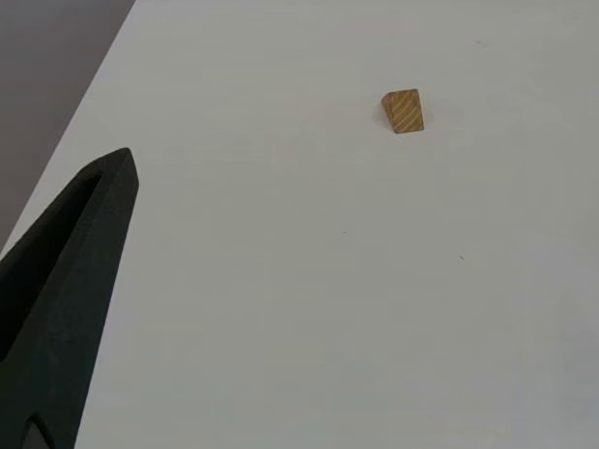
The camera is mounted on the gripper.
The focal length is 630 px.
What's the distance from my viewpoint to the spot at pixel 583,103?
51.4 centimetres, roughly.
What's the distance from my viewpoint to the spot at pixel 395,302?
38.7 centimetres, roughly.
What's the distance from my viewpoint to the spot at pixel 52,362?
8.1 centimetres, roughly.
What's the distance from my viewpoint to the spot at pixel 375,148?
48.9 centimetres, roughly.
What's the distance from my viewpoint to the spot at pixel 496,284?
39.1 centimetres, roughly.
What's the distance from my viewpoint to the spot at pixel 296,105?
53.5 centimetres, roughly.
